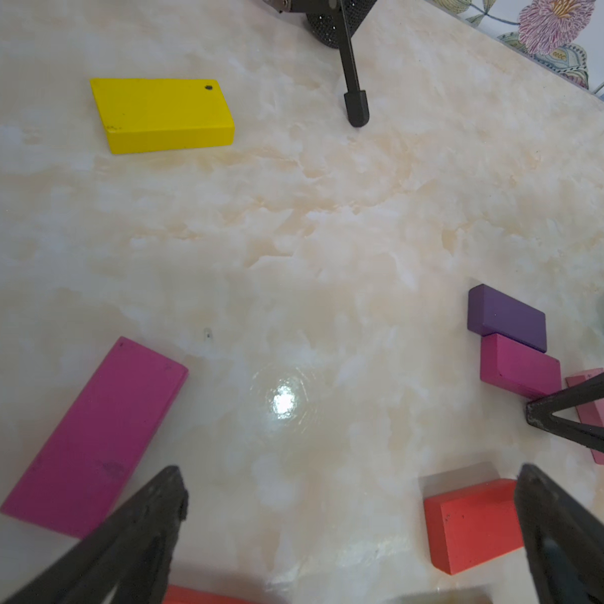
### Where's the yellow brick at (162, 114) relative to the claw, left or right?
left

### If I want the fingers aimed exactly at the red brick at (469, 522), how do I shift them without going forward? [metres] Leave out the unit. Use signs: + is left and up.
[-0.059, -0.087]

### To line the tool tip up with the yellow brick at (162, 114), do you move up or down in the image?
up

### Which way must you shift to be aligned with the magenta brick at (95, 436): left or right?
left

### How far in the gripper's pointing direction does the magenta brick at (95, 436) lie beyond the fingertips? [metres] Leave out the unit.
0.025

